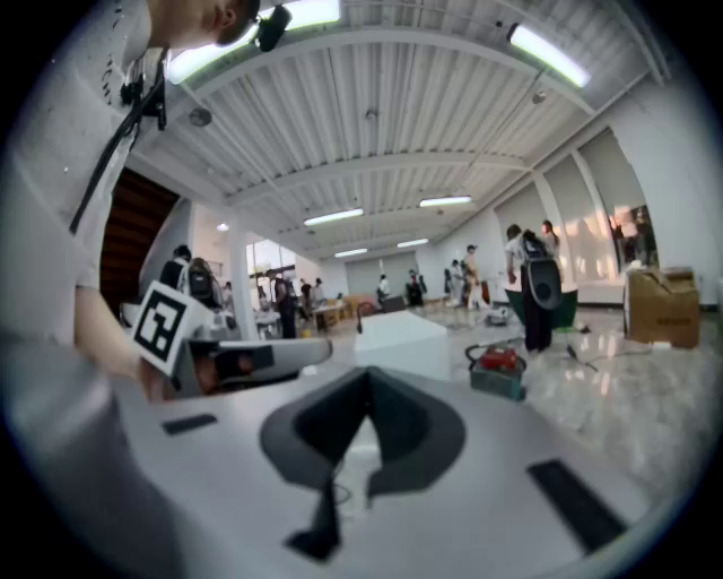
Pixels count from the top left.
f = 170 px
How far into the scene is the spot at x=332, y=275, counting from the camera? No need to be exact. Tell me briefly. Measured from the camera, the spot at x=332, y=275 is 504 cm away.
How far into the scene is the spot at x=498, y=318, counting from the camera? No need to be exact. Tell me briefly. Measured from the camera, the spot at x=498, y=318 is 240 cm away.
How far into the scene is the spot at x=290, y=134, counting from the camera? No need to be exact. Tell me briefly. Measured from the camera, the spot at x=290, y=134 is 157 cm away.
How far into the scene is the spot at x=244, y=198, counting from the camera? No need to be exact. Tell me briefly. Measured from the camera, the spot at x=244, y=198 is 225 cm away.
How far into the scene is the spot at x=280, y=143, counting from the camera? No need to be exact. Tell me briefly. Measured from the camera, the spot at x=280, y=143 is 166 cm away.
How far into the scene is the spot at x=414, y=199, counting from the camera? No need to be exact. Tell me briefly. Measured from the camera, the spot at x=414, y=199 is 371 cm away.
